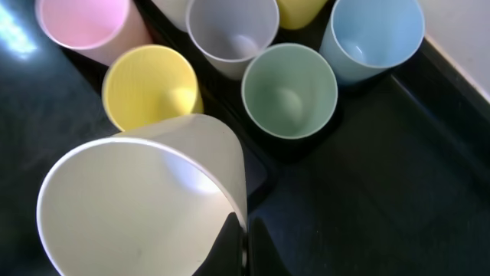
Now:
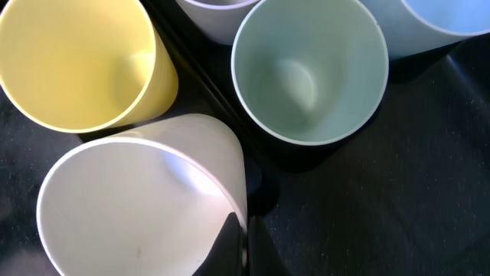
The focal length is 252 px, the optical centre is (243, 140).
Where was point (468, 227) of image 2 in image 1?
[428, 206]
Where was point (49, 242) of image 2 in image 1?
on the gripper
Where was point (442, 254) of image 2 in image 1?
[410, 228]
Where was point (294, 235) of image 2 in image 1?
[293, 217]
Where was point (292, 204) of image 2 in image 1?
[290, 192]
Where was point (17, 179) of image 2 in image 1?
hidden
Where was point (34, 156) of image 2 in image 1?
hidden
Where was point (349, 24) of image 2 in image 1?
[315, 64]
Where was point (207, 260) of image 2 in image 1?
on the gripper
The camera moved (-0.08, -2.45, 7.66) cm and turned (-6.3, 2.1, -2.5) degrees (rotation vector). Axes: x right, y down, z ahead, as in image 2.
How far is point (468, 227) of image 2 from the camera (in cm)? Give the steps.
In image 1: (428, 206)
Lens distortion: small
Corrected for the turn = (428, 206) rotated by (6.3, -2.1, 2.5) degrees = (408, 183)
Parallax in x = 408 - 468 = -60 px
Pixels from centre = 408 - 243 = 165 px
Depth = (focal length × move right - pixels from centre × move ahead) / parallax = (252 × (-0.08) - 165 × 7.66) / (-60) = (-20.16 - 1263.9) / (-60) = -1284.06 / (-60) = 21.4 cm
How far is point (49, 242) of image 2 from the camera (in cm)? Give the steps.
In image 1: it moves with the camera, so can't triangulate
Depth ≈ 8.5 cm
